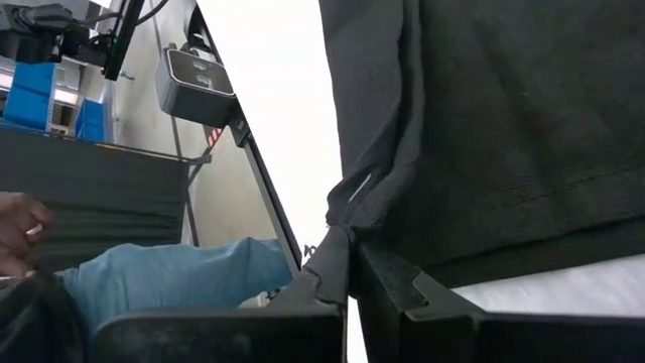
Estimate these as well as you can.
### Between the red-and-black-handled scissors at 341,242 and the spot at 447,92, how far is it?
not in this picture

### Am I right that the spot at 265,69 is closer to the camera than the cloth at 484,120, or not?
nope

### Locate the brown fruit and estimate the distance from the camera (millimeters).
not in the image

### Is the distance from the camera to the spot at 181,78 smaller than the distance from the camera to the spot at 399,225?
nope

